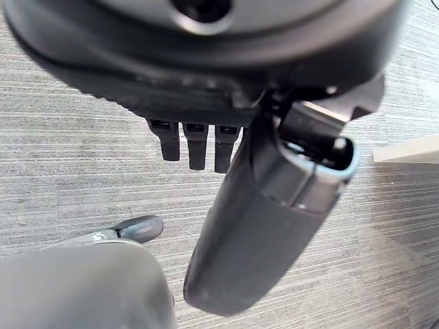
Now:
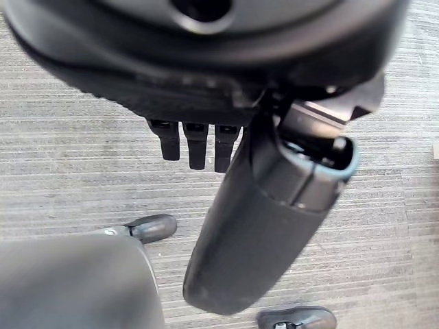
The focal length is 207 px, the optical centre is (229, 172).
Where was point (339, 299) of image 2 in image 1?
[306, 280]
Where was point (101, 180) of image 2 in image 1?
[78, 183]
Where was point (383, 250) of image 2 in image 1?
[337, 237]
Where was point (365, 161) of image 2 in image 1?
hidden
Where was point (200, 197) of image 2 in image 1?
[185, 198]
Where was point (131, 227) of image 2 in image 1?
[118, 230]
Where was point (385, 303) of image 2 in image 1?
[339, 280]
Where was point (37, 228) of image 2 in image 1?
[4, 237]
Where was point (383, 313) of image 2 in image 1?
[338, 288]
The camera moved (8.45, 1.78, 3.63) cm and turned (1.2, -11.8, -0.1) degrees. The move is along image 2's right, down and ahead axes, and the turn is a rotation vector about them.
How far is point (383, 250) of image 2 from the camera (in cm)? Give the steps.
Same point in image 1: (337, 237)
Lens distortion: small
Without the rotation = (337, 237) rotated by (-1.2, 11.8, 0.1) degrees = (400, 252)
Shift in x = 400 - 383 = 17 px
Pixels from centre = 400 - 229 = 171 px
Depth = (focal length * move right - pixels from centre * move ahead) / shift = (207 * 8.45 - 171 * 3.63) / 17 = (1749.15 - 620.73) / 17 = 1128.42 / 17 = 66.4 cm
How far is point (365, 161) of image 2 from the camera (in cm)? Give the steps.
Same point in image 1: hidden, so can't triangulate
Estimated depth: about 68.8 cm
